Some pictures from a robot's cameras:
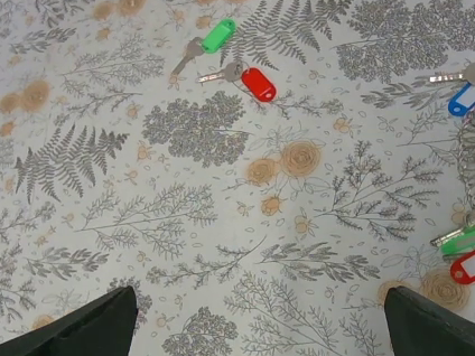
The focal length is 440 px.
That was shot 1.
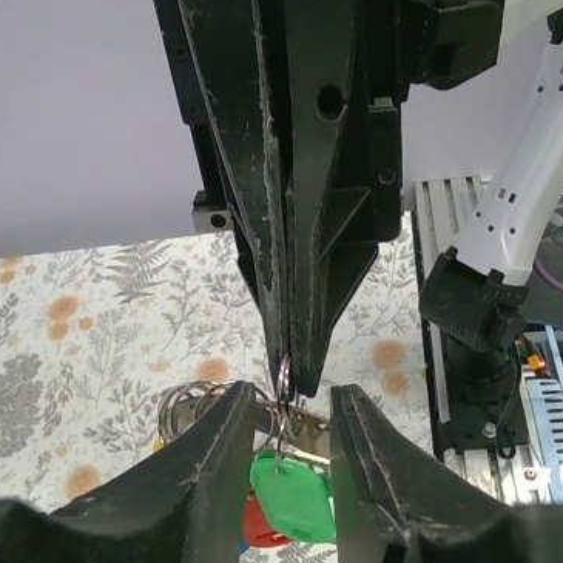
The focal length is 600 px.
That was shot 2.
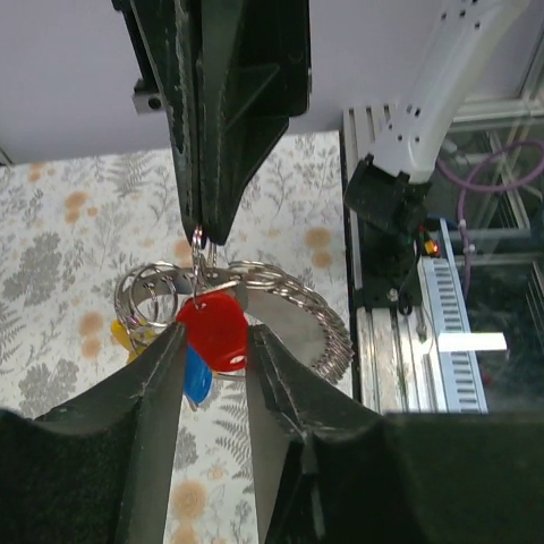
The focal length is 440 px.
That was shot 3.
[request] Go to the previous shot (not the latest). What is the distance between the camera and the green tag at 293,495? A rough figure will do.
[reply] 16 cm from the camera.
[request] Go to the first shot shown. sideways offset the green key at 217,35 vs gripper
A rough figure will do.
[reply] Estimate: 5 cm left.
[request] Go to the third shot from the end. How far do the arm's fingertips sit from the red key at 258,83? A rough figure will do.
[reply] 37 cm.
